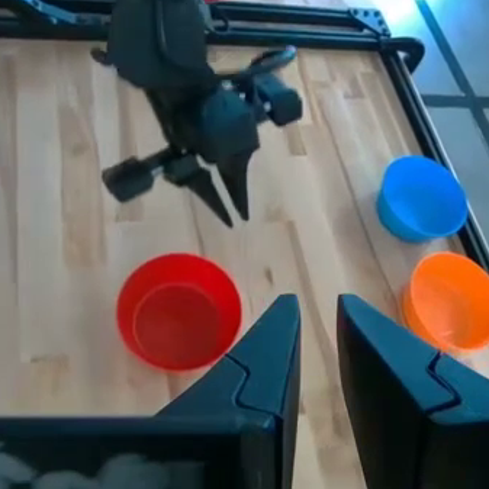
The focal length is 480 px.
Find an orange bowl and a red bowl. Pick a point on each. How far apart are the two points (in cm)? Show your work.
Orange bowl: pixel (451, 299), depth ≈ 58.9 cm
Red bowl: pixel (177, 298), depth ≈ 50.3 cm
Gap across the image ≈ 32.2 cm
Depth gap = 58.9 - 50.3 = 8.6 cm
Straight-line distance = sqrt(gap across the image^2 + depth gap^2) = sqrt(32.2^2 + 8.6^2) = 33.3 cm
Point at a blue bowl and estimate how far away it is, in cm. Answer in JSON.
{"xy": [422, 198], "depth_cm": 64.3}
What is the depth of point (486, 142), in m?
2.126
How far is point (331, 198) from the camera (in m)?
0.622
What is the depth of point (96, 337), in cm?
46.7
